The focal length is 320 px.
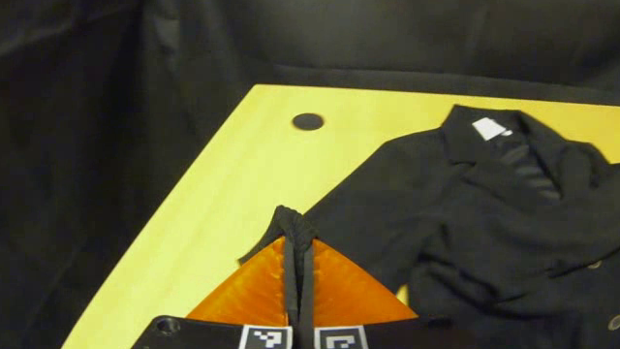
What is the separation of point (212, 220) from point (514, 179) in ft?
1.151

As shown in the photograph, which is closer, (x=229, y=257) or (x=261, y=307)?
(x=261, y=307)

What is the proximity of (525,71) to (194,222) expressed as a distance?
0.800 metres

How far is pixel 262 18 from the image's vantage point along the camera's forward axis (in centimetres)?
63.7

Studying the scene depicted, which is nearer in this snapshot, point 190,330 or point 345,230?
point 190,330

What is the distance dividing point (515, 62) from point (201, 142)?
89.0 cm

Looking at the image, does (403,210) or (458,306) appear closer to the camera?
(458,306)

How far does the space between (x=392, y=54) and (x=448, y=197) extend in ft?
1.555

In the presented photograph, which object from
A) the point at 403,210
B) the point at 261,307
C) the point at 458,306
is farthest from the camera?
the point at 403,210

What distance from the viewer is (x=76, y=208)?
41.2 centimetres

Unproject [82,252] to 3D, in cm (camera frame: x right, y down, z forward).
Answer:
(-39.1, 18.7, 42.2)

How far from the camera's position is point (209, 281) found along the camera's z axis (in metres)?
0.255

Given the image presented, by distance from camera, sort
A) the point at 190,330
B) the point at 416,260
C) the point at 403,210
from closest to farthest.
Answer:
the point at 190,330
the point at 416,260
the point at 403,210

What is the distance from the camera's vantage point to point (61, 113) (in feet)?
1.176

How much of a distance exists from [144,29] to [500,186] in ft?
2.464

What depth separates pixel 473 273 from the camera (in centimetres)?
23.3

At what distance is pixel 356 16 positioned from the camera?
594 millimetres

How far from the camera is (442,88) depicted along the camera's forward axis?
681mm

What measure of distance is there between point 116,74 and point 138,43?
0.108 metres

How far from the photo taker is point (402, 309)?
9.4 cm

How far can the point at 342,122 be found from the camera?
1.521 ft

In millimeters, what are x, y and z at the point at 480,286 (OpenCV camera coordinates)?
(145, 121, 224)

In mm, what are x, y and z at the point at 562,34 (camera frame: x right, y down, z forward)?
(637, -336, 489)
